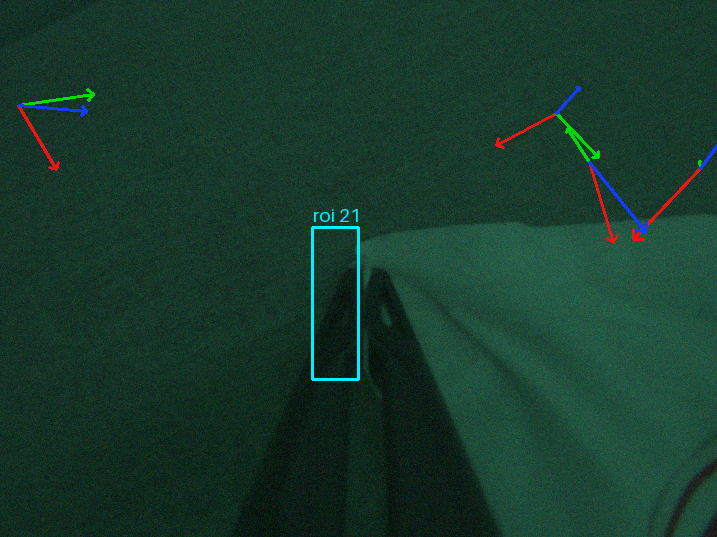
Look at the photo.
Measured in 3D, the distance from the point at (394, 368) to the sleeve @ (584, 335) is 6.3 centimetres.
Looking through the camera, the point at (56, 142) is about 9.9 centimetres away.
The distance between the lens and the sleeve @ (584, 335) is 10.2 centimetres.
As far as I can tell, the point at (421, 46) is 11.0 centimetres from the camera.
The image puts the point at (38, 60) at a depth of 10.3 centimetres.
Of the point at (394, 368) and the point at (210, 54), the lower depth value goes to the point at (394, 368).
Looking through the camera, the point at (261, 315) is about 9.6 centimetres away.
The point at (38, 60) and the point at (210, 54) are 5.4 centimetres apart.
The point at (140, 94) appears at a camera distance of 10.3 centimetres.
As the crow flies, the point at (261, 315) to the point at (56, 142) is 7.8 centimetres.
